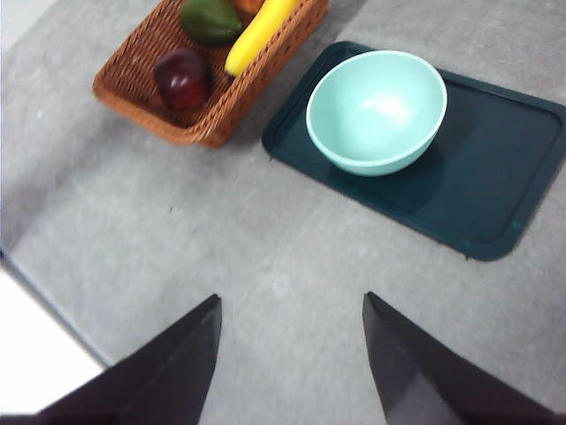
Expressed in the hand's own frame, the displacement to the teal bowl near (376, 111) is 8.6 centimetres to the right, 2.1 centimetres up and 30.6 centimetres forward.
For a straight-on approach to the green fruit near (210, 22), shift the end effector 9.3 centimetres to the left and 10.8 centimetres up.
My fingers reach the dark maroon plum near (181, 71) once I move 11.9 centimetres to the left, 5.6 centimetres up and 36.1 centimetres forward.
